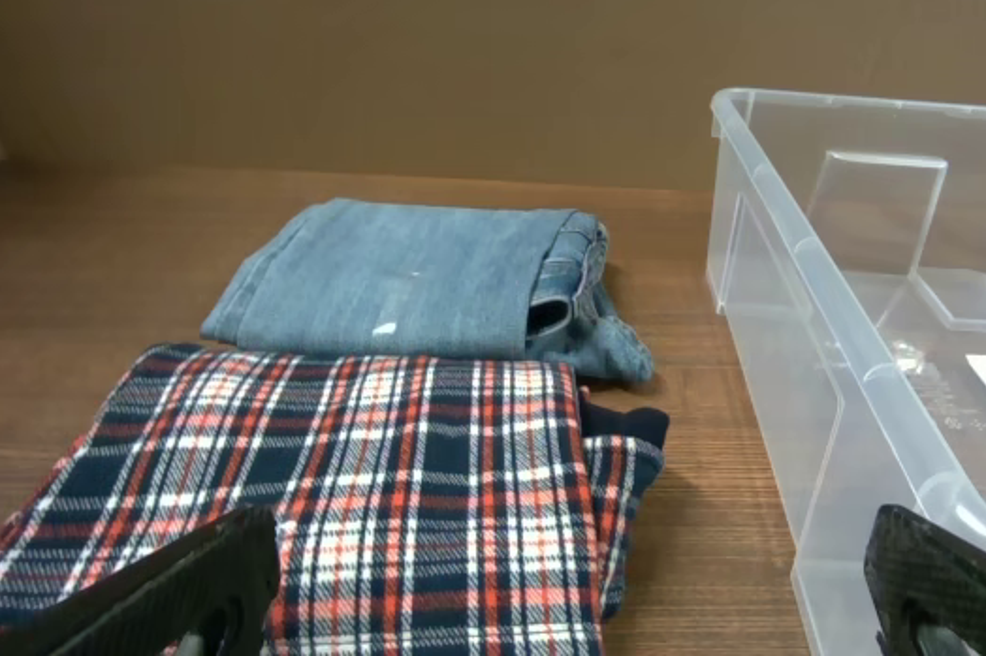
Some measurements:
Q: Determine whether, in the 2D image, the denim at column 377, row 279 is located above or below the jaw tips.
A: The denim at column 377, row 279 appears above the jaw tips in the 2D image.
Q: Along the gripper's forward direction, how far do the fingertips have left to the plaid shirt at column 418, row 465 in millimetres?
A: 129 mm.
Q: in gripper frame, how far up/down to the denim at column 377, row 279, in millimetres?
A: The gripper's vertical error to the denim at column 377, row 279, expressed in its own frame, is 69 mm down.
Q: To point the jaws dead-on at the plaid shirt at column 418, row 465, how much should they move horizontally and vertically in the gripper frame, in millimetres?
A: Move 65 mm to the left and 93 mm down.
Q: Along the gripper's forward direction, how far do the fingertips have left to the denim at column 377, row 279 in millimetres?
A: 272 mm.
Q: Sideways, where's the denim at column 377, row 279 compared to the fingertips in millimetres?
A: It's 121 mm to the left.
